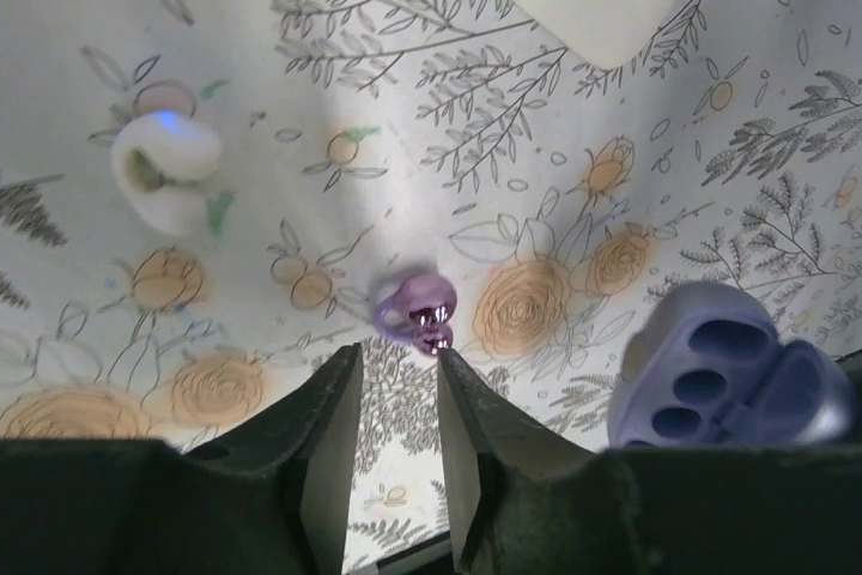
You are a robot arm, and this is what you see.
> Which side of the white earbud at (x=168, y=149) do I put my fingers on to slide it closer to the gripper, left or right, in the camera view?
left
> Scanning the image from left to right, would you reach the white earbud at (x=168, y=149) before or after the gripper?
before
